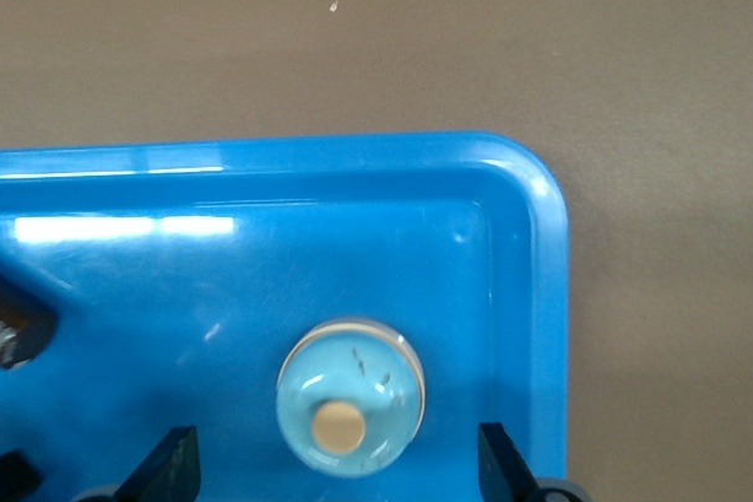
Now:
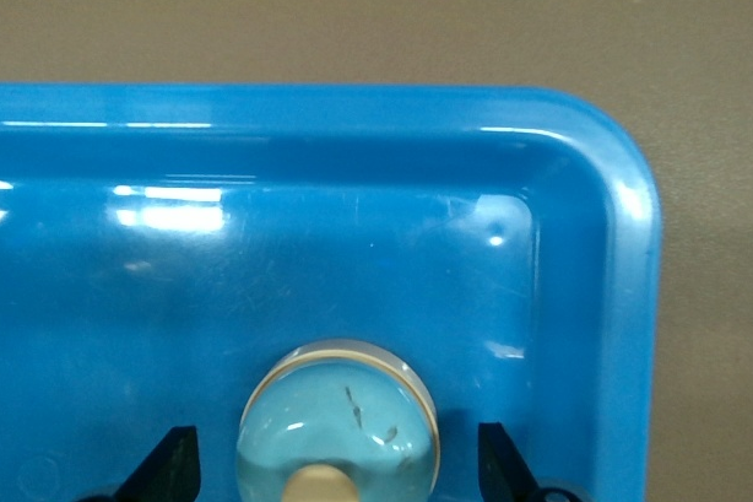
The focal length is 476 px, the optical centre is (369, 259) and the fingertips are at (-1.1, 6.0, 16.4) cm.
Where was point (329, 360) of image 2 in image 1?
[339, 332]
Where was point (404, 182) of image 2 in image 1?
[389, 199]
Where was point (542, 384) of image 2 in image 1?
[497, 346]
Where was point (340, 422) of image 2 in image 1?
[349, 372]
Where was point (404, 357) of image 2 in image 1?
[395, 327]
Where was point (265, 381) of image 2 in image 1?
[295, 349]
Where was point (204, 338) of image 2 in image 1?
[246, 321]
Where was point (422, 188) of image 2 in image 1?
[403, 202]
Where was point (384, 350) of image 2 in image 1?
[380, 322]
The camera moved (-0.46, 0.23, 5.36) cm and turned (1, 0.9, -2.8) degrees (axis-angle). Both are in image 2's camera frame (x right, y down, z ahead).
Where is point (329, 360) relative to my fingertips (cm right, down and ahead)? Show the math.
Match in image 1: (339, 332)
Lens distortion: small
Without the rotation = (339, 332) rotated by (-1, -0.9, 2.8) degrees = (328, 339)
Disparity in y = 339 − 360 = -21 px
Pixels from centre = 339 − 259 = 80 px
Depth = (focal length × move down − pixels from centre × move ahead) / disparity = (476 × 0.23 − 80 × 5.36) / (-21) = (109.48 − 428.8) / (-21) = -319.32 / (-21) = 15.2 cm
Right of the camera = (x − centre x) × depth / focal length = (329 − 369) × 15.2 / 476 = -1.3 cm
Down from the camera = (y − centre y) × depth / focal length = (360 − 259) × 15.2 / 476 = 3.2 cm
From the fingertips = (right, down, depth) − fingertips = (-1.3, 3.2, 15.2) − (-1.1, 6.0, 16.4) = (-0.2, -2.8, -1.2) cm
Would the fingertips close on that exact spot? no
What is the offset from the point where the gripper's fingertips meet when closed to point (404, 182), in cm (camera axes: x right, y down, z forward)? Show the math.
Match in image 1: (389, 199)
Lens distortion: small
Without the rotation = (389, 199) rotated by (-1, -0.9, 2.8) degrees = (384, 208)
Disparity in y = 208 − 182 = 26 px
Pixels from centre = 208 − 259 = -51 px
Depth = (focal length × move down − pixels from centre × move ahead) / disparity = (476 × 0.23 − (-51) × 5.36) / 26 = (109.48 − (-273.36)) / 26 = 382.84 / 26 = 14.7 cm
Right of the camera = (x − centre x) × depth / focal length = (404 − 369) × 14.7 / 476 = 1.1 cm
Down from the camera = (y − centre y) × depth / focal length = (182 − 259) × 14.7 / 476 = -2.4 cm
From the fingertips = (right, down, depth) − fingertips = (1.1, -2.4, 14.7) − (-1.1, 6.0, 16.4) = (2.2, -8.4, -1.7) cm
Would the fingertips close on that exact spot? no
